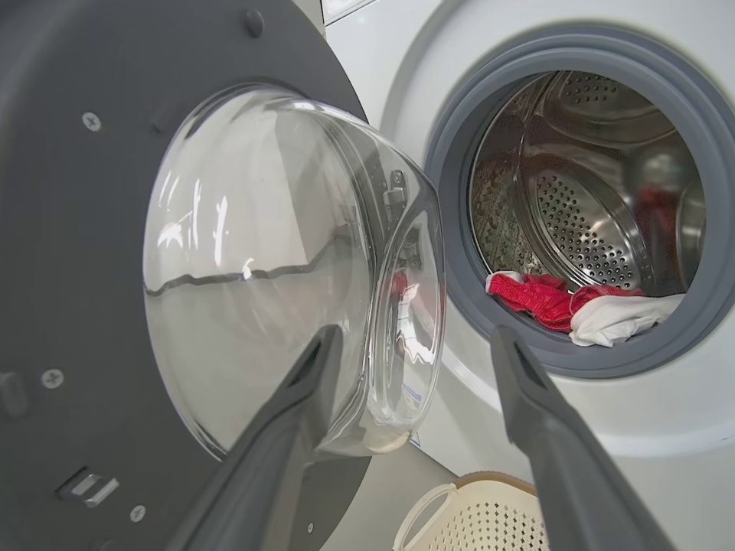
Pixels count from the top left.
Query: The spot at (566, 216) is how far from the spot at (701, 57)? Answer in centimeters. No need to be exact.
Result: 49
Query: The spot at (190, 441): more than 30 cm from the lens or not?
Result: no
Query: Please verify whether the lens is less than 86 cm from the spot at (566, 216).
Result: yes
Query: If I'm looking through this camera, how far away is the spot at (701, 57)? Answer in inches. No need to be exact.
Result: 8
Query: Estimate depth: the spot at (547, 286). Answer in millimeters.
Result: 465
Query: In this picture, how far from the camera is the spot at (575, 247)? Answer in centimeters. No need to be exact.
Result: 68
